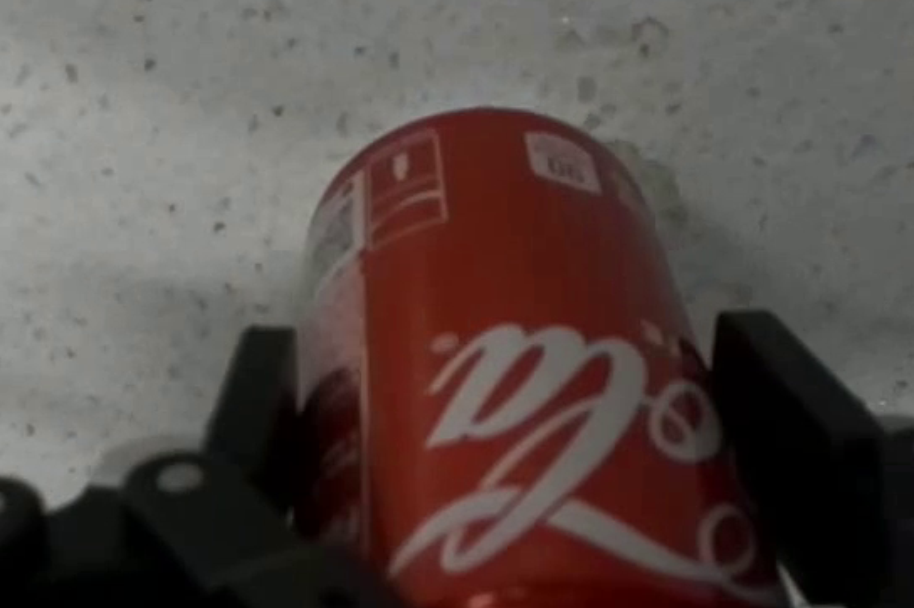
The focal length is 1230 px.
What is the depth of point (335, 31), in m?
0.189
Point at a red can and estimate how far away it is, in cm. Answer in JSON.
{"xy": [523, 479], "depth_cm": 12.8}
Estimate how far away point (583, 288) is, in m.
0.150
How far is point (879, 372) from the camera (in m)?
0.219
